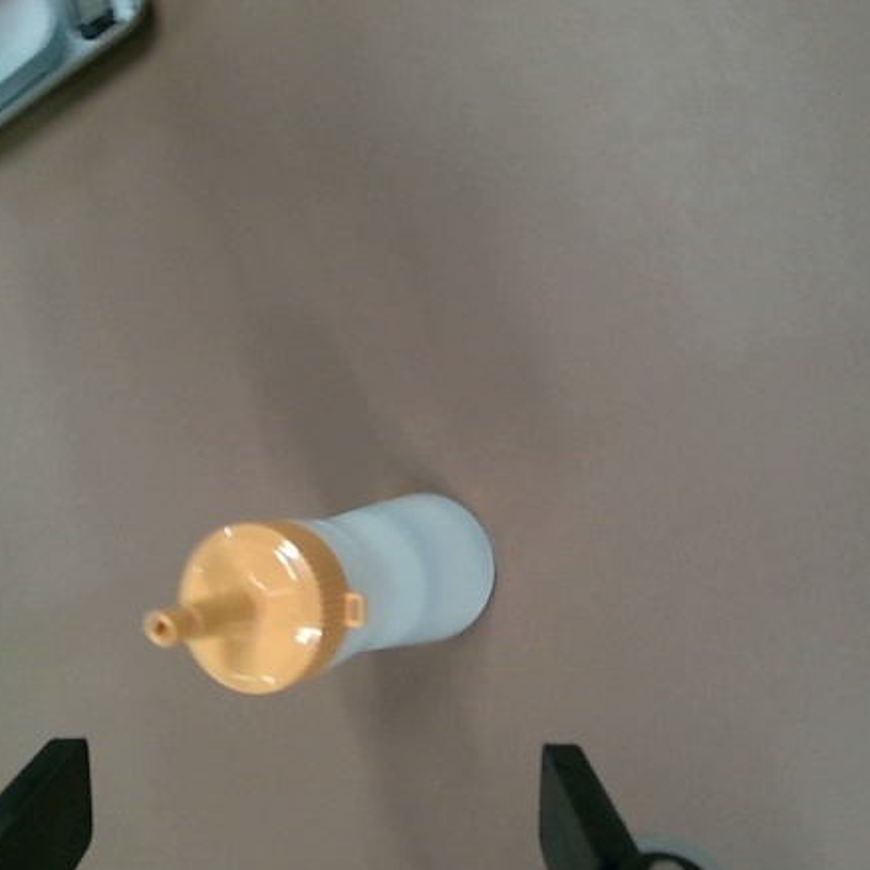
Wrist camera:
Could you work out how far sideways the hand must move to line up with the orange cap seen at x=263, y=614 in centimetres? Answer: left by 2.2 cm
From the gripper's perspective, how far above or below its aim is the orange cap seen at x=263, y=614 in centimetres? Answer: up by 1.0 cm
